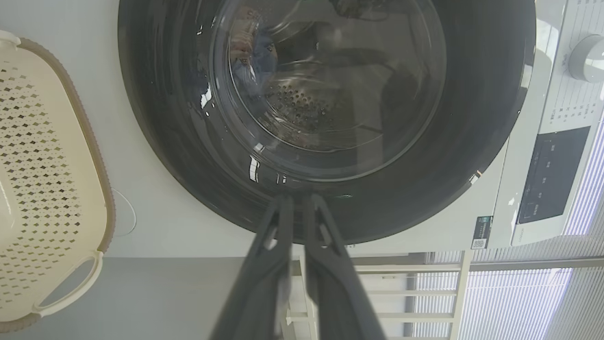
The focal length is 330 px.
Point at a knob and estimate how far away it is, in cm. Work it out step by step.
Pixel: (592, 59)
Endpoints: (583, 80), (603, 36)
Apparent size = √((603 - 583)² + (80 - 36)²) = 48 px
True size ≈ 5.3 cm
Depth = focal length · true size / apparent size = 330 · 5.3 / 48 = 36.4 cm
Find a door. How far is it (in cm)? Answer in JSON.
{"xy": [162, 110], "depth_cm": 42.3}
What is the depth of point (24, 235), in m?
0.472
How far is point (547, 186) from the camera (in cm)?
48.8
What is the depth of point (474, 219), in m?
0.512
